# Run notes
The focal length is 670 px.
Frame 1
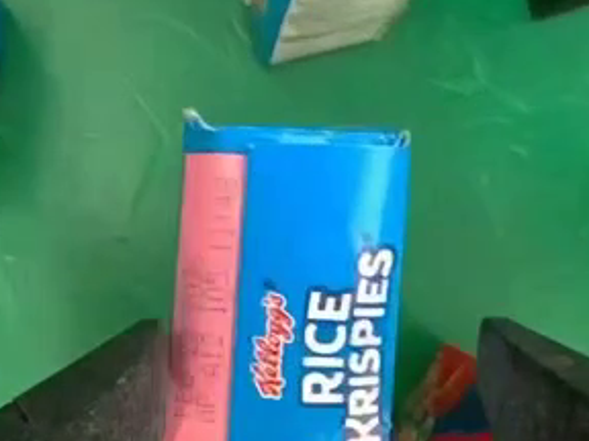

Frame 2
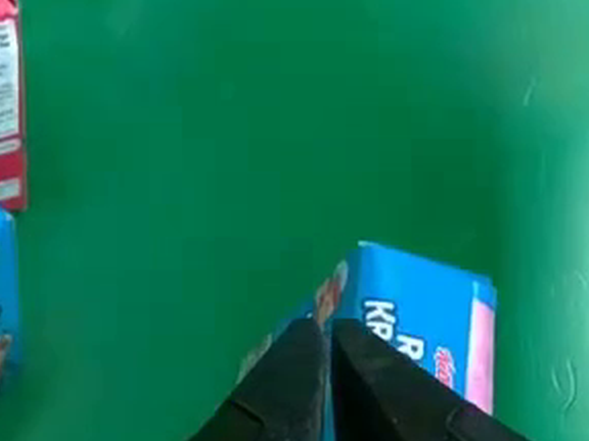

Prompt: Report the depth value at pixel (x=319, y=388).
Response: 8.0 cm.

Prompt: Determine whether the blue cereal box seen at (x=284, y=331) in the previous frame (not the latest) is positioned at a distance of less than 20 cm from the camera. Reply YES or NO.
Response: YES.

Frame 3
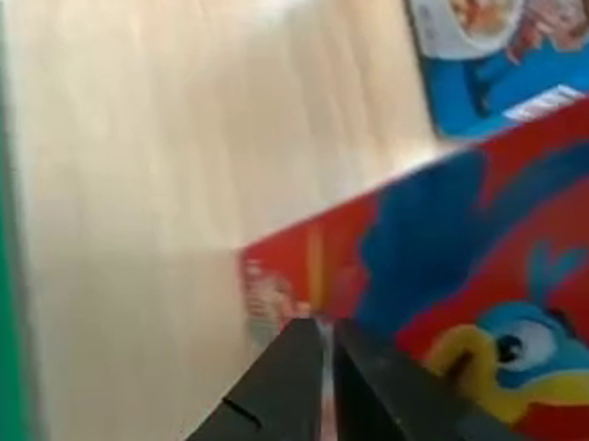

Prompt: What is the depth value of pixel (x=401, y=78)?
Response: 19.9 cm.

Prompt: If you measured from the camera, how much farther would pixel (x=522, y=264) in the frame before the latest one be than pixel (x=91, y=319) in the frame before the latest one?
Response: 8.6 cm.

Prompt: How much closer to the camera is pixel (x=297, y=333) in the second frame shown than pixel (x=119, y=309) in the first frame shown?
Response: 12.6 cm.

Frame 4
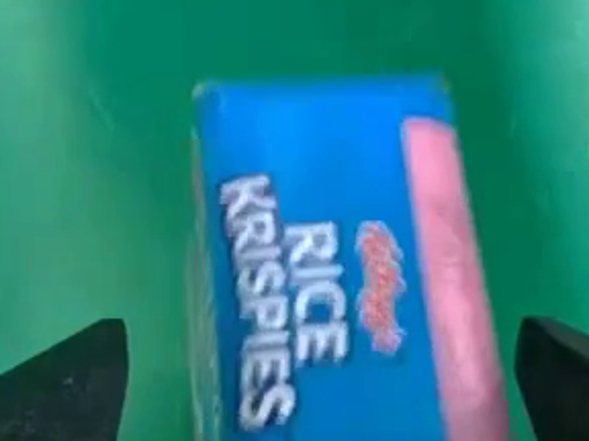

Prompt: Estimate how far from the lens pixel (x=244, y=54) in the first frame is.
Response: 23.1 cm.

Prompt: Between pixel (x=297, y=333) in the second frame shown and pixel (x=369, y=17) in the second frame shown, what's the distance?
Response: 32.9 cm.

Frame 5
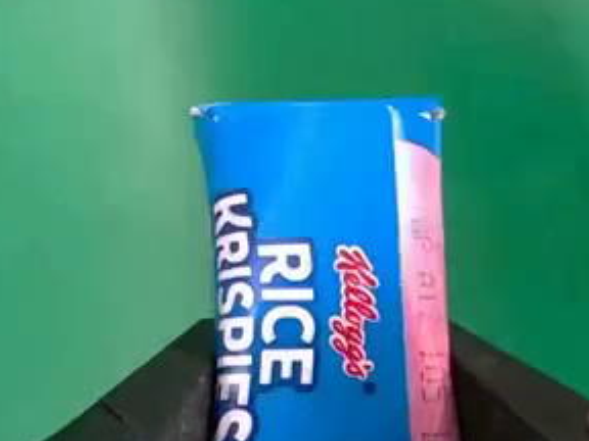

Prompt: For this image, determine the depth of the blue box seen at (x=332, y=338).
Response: 8.5 cm.

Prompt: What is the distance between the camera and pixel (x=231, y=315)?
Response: 8.6 cm.

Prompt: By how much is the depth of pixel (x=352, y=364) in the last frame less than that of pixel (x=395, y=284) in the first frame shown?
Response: 2.6 cm.

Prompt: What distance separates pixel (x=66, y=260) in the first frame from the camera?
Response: 22.4 cm.

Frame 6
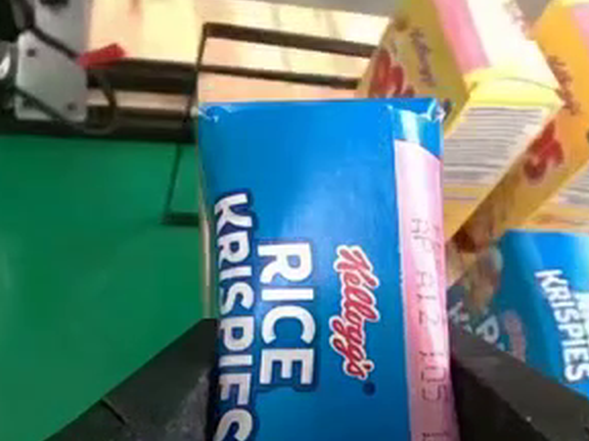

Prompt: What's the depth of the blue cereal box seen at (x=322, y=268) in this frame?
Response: 8.9 cm.

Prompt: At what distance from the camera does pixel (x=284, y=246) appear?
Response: 9.0 cm.

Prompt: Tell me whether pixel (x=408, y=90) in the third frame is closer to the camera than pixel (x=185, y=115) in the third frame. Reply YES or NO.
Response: NO.

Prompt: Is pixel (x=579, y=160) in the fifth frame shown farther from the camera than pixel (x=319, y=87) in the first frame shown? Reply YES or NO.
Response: YES.

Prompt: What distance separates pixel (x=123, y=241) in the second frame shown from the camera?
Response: 28.1 cm.

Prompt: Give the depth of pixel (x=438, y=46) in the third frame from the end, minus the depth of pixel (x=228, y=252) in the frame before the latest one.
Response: 16.6 cm.

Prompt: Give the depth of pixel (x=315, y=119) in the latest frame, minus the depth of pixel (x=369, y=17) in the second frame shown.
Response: -29.7 cm.

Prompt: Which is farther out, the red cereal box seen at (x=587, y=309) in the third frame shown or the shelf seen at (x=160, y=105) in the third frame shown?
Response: The shelf.

